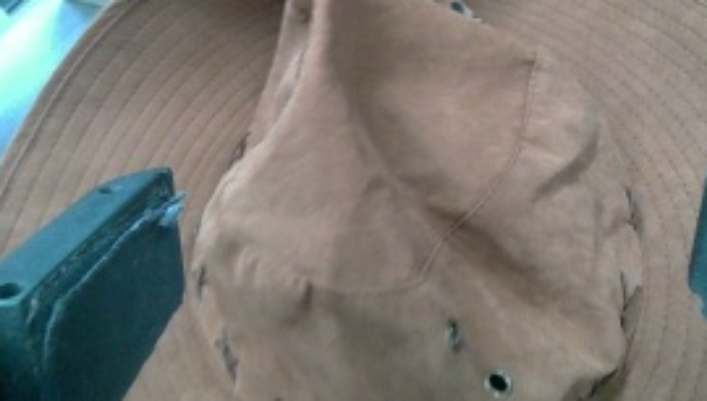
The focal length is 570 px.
The actual distance between the spot at (527, 234) and the spot at (608, 56) is close to 0.142 m.
The spot at (634, 171) sits 0.239 m from the camera.
The direct distance between the spot at (19, 79) and the spot at (79, 69) works out to 1.732 m.
Measured from the camera, the closer of the spot at (79, 69) and the spot at (527, 234) is the spot at (527, 234).
The distance separating the spot at (634, 171) and the spot at (396, 234) is roughly 0.147 m.
In this image, the depth of the spot at (48, 69) is roughly 1.720 m.
The distance from the camera to the spot at (19, 79) is 1.730 m.
The estimated depth of the spot at (608, 56) from the camera is 0.266 m.
